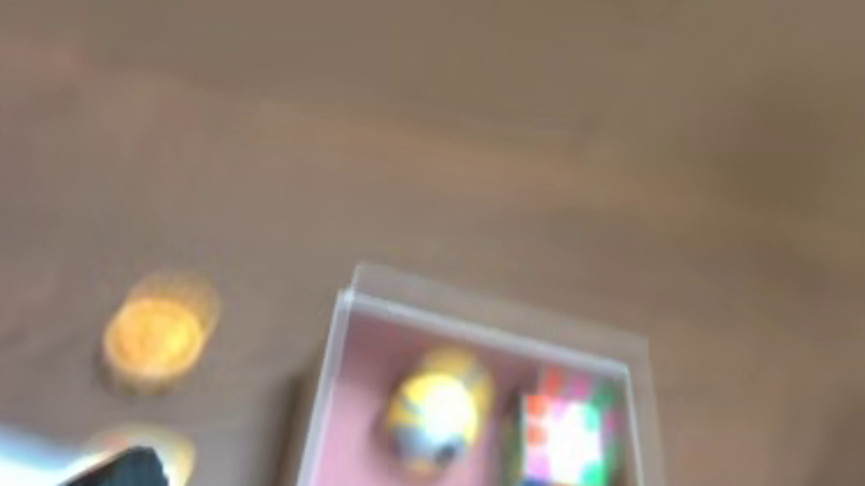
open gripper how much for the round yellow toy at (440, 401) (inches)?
3.0 in

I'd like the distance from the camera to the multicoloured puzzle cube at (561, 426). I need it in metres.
0.477 m

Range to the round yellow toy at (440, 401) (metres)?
0.451 m

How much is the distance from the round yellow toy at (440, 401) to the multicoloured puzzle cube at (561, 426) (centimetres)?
8.0 cm

